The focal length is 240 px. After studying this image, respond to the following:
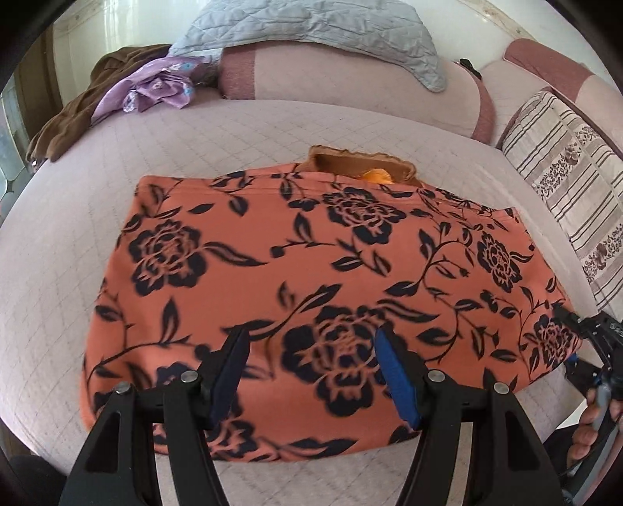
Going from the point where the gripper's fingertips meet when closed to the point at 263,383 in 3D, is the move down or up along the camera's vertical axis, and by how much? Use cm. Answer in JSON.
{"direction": "down", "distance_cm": 3.1}

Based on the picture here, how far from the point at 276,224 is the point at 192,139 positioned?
251mm

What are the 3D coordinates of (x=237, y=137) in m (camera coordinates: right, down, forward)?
(-0.111, -0.196, 0.312)

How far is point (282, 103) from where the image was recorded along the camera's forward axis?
1.404 ft

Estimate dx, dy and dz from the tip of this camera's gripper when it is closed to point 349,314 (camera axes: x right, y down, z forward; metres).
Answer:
(0.025, -0.004, 0.021)

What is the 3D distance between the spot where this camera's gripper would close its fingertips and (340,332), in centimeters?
2.2

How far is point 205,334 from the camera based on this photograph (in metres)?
0.13

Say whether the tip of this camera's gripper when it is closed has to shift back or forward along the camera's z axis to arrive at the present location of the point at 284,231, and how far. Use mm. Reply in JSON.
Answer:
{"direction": "forward", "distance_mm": 59}

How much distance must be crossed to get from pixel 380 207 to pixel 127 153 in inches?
15.51

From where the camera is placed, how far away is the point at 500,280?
0.19 metres

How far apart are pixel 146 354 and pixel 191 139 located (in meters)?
0.33

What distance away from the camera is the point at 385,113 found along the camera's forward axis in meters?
0.49

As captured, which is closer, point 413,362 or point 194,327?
point 413,362

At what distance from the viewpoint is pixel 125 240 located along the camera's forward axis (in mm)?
162

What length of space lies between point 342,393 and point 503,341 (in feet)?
0.48

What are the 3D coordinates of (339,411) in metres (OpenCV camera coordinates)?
(0.016, 0.080, 0.116)

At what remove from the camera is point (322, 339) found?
14.0 centimetres

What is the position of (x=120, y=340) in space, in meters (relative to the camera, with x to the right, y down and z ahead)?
(-0.124, 0.048, 0.114)

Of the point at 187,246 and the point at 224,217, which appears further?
the point at 224,217

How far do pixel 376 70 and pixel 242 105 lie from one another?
1.052 feet

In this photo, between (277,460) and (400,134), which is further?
(400,134)

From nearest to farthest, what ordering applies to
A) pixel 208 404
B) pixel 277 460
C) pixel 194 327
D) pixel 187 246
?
pixel 208 404 → pixel 277 460 → pixel 194 327 → pixel 187 246

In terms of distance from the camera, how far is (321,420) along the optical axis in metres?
0.11

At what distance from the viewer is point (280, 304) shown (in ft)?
0.50

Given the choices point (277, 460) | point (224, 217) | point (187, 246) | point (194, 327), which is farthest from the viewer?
point (224, 217)

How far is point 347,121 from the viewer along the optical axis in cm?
39.1

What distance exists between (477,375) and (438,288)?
0.256 ft
